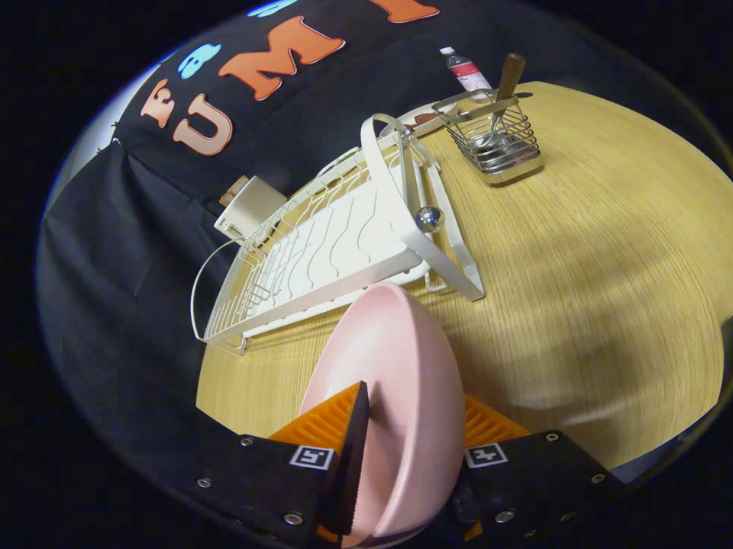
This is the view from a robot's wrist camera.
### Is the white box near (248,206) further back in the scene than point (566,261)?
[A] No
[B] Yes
B

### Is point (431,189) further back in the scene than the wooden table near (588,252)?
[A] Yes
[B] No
A

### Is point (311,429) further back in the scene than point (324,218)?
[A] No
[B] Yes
A

